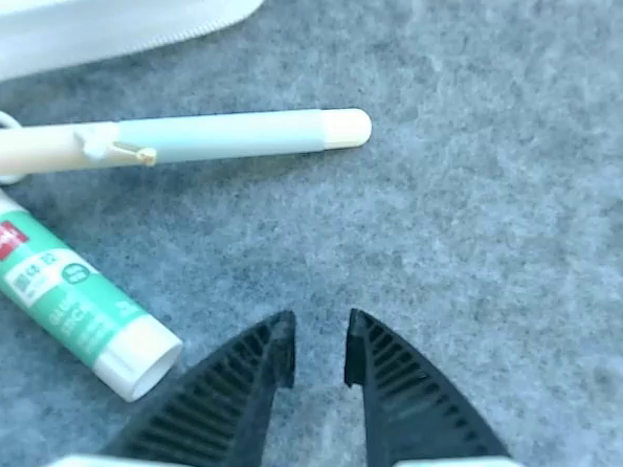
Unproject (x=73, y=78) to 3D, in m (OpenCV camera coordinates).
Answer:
(-0.077, -0.051, 0.158)

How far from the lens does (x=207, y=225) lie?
0.150 m

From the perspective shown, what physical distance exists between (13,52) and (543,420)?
195mm

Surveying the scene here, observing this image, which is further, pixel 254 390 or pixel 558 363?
pixel 558 363

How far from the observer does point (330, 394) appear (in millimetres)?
142

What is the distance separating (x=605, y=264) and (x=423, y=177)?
63 millimetres

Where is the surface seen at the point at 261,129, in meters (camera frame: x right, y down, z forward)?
(-0.015, -0.031, 0.141)

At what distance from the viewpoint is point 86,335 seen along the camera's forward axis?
0.130 metres

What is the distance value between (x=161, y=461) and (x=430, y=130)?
0.397ft

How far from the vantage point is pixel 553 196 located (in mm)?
149

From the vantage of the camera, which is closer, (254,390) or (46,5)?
(254,390)

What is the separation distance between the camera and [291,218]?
0.492 ft

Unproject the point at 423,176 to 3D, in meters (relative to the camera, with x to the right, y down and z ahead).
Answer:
(0.036, -0.018, 0.151)

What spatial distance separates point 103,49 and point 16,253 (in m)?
0.068

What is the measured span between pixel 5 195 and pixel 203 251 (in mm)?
60

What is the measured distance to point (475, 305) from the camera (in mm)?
145

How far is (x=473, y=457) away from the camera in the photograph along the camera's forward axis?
0.259 feet

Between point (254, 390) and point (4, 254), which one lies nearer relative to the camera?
point (254, 390)

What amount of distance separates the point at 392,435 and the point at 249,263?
0.254ft

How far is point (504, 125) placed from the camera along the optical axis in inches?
6.02

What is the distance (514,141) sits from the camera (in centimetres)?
15.2
